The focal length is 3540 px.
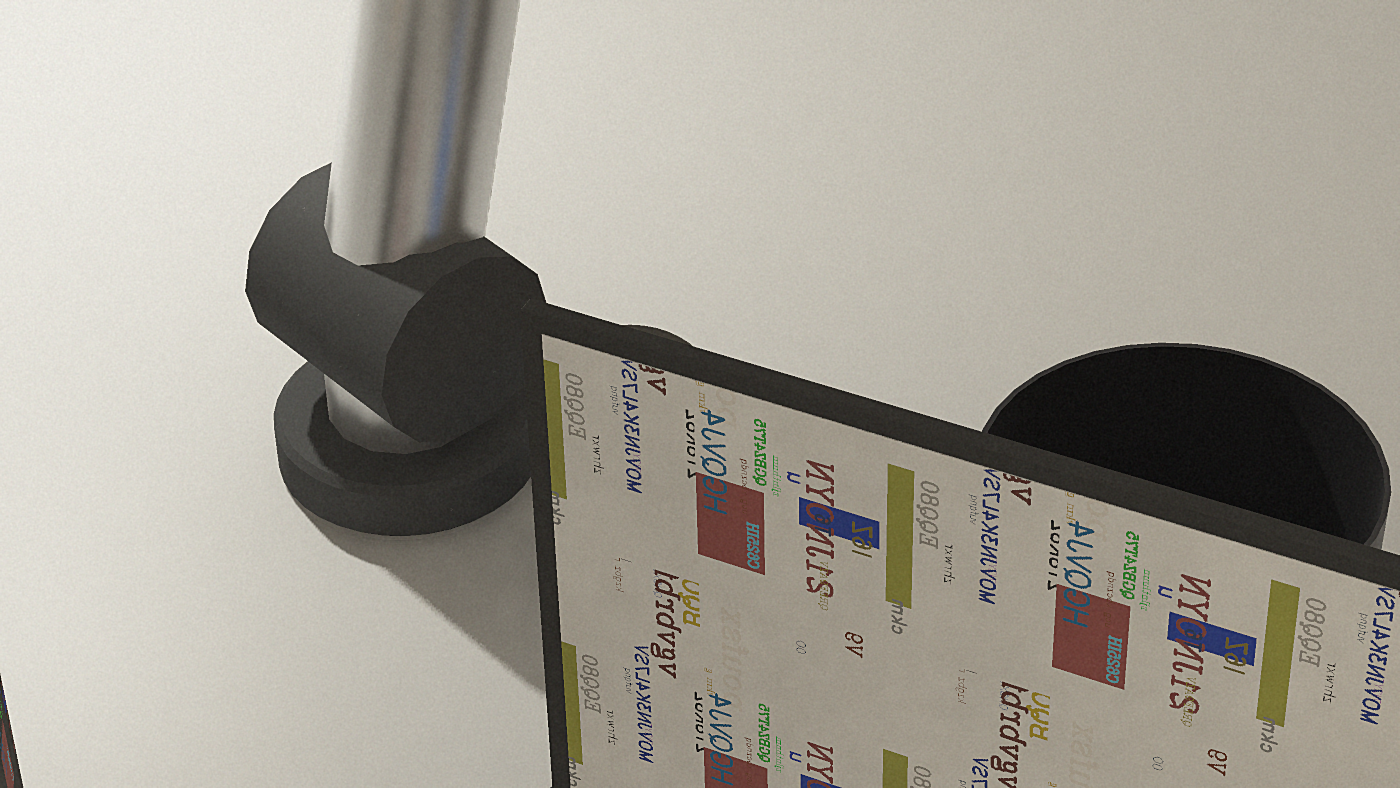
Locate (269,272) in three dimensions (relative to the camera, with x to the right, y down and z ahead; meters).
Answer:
(-0.222, -0.063, 1.829)

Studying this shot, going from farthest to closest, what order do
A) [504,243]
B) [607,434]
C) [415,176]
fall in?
[504,243] → [415,176] → [607,434]

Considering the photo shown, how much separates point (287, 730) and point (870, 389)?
394 mm

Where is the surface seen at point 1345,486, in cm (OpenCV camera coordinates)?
(32.2, 4.6, 176.5)

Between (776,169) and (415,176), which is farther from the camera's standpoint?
(776,169)

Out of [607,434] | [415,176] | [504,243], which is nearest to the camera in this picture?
[607,434]

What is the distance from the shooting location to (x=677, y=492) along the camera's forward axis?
1.313m

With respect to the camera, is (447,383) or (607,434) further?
(447,383)

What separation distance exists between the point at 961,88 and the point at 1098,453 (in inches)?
16.15

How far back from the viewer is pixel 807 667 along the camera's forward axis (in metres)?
1.337

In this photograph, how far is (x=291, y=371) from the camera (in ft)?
6.455

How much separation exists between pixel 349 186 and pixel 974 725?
1.932ft

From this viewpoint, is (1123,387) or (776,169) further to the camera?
(776,169)

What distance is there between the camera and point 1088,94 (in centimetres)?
215.9

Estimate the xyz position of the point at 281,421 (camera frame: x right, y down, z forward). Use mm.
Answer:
(-222, 15, 1879)

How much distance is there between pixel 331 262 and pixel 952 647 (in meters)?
0.601

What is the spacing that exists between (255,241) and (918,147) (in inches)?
18.27

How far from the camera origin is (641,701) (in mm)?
1393

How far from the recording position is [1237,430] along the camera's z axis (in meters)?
1.806

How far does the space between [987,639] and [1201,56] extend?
3.195ft

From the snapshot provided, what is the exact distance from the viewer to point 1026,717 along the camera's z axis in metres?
1.298

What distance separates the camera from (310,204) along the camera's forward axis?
182.6cm

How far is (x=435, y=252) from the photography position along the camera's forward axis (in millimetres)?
1786
